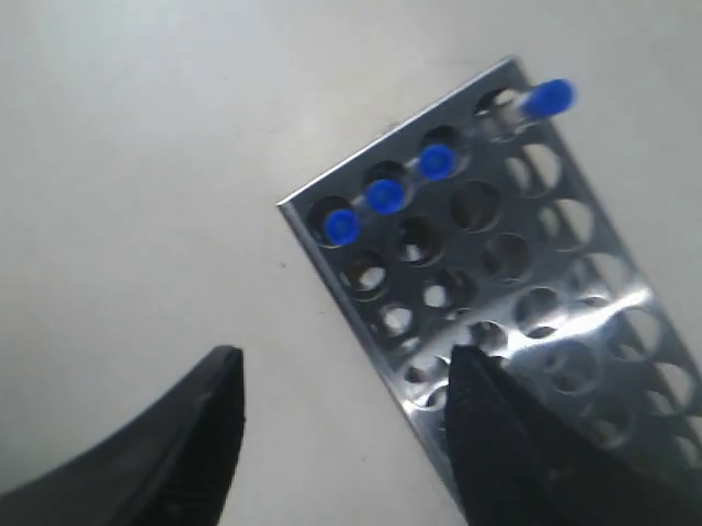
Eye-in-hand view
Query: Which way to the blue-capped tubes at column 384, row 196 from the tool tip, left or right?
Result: Looks like right.
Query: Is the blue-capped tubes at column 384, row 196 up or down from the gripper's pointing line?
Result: Shift up.
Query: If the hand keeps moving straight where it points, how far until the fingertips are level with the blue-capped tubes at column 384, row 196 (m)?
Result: Still 0.076m.
